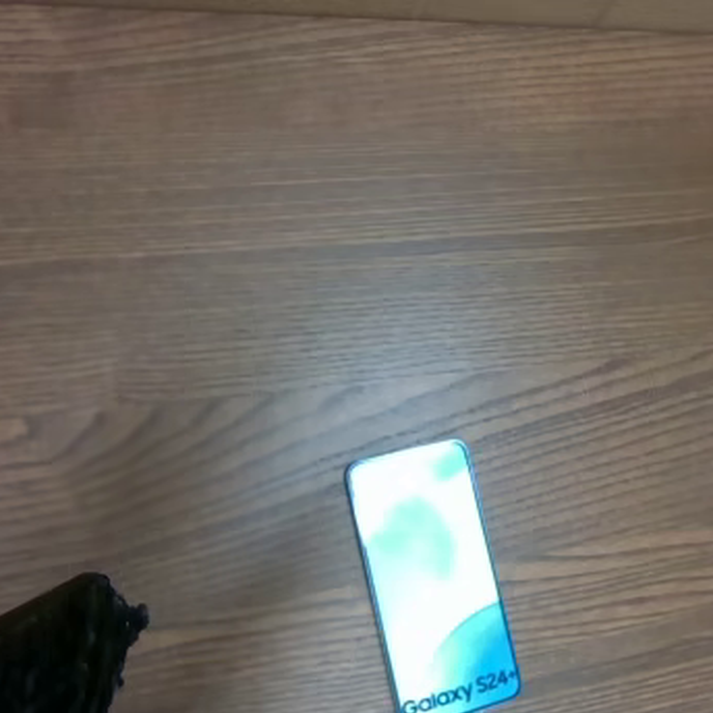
Q1. What's the depth of the phone in this frame? Tell me briefly.
A1. About 39.8 cm from the camera.

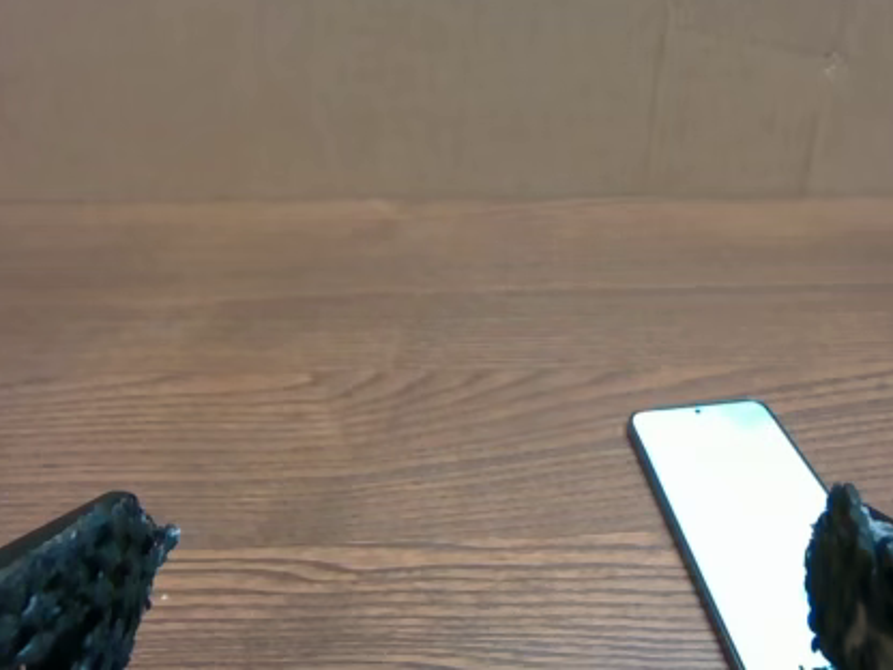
Q2. What's the depth of the phone in this frame? Tell me briefly.
A2. About 31.6 cm from the camera.

